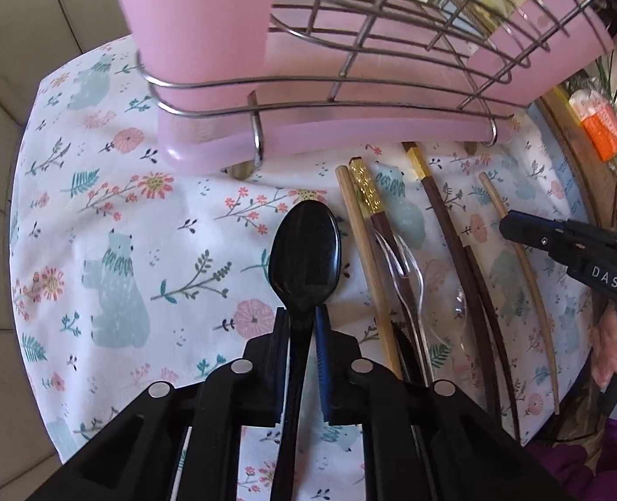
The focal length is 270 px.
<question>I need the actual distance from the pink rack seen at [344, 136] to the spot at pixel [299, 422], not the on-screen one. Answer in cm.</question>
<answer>approx. 14.9cm</answer>
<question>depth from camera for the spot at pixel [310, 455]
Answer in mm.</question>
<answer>approx. 117mm</answer>
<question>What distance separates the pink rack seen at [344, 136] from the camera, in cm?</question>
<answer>approx. 12.8cm</answer>
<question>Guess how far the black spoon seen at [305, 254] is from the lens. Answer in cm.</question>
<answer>approx. 13.1cm</answer>
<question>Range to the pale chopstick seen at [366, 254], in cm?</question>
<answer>approx. 13.7cm</answer>
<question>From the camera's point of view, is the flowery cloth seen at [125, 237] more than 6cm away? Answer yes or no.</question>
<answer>yes</answer>
